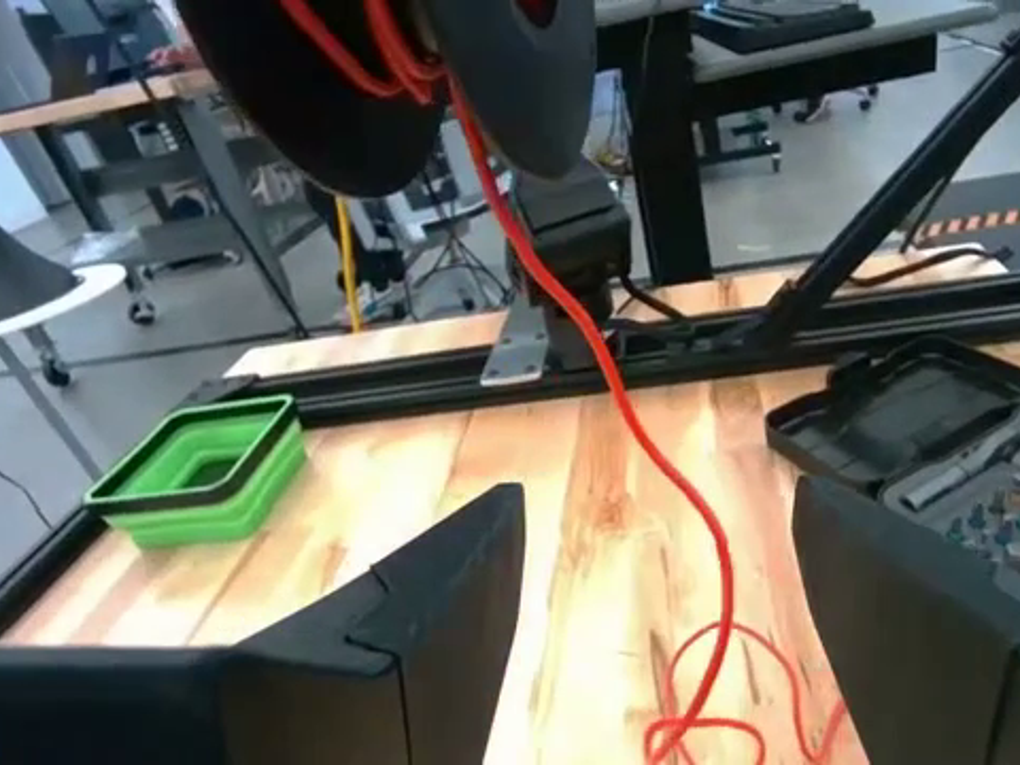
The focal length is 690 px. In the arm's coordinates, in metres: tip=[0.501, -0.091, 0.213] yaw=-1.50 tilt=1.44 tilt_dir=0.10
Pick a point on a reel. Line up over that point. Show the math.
Reel: at (400, 86)
Spot straight below the gripper: below the image
Offset right in the image ≈ -0.031 m
Offset up in the image ≈ 0.028 m
Image right, in the arm's axes = (cos(yaw), sin(yaw)) = (cos(-1.50), sin(-1.50)) = (0.071, -0.997)
Image up, in the arm's axes = (-sin(yaw), cos(yaw)) = (0.997, 0.071)
Move = offset right · image right + offset up · image up = -0.031 · (0.071, -0.997) + 0.028 · (0.997, 0.071) = (0.026, 0.033) m
Target = tip + move = (0.501, -0.091) + (0.026, 0.033) = (0.527, -0.058) m
Length of the move = √(0.026² + 0.033²) = 0.042 m
Already lined up (within 0.02 m)? 0.042 ≥ 0.02, so no
